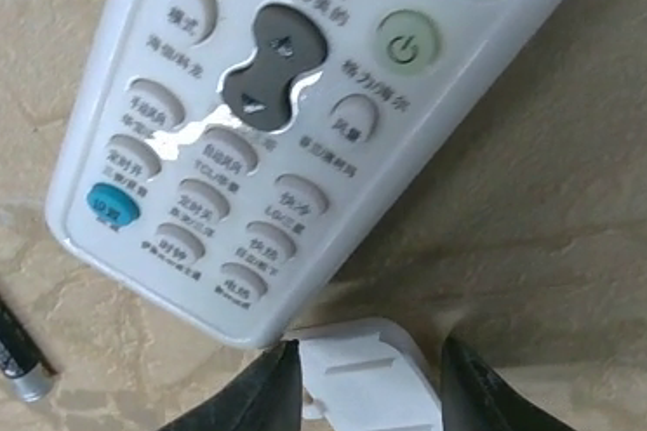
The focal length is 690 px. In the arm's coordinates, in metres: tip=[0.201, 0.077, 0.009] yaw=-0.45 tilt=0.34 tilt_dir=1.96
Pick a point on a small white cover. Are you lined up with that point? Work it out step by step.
Small white cover: pixel (376, 411)
Spot straight below the gripper: (369, 355)
Error right in the image ~ 0.002 m
Error up in the image ~ -0.014 m
Image right, in the arm's axes = (cos(yaw), sin(yaw)) = (cos(-0.45), sin(-0.45)) = (0.900, -0.435)
Image up, in the arm's axes = (-sin(yaw), cos(yaw)) = (0.435, 0.900)
Move = error right * image right + error up * image up = 0.002 * (0.900, -0.435) + (-0.014) * (0.435, 0.900) = (-0.004, -0.013) m
Goal = tip + move = (0.201, 0.077) + (-0.004, -0.013) = (0.197, 0.064) m
Length of the move = sqrt((-0.004)**2 + (-0.013)**2) = 0.014 m
Lined up (within 0.02 m)? 0.014 < 0.02, so yes
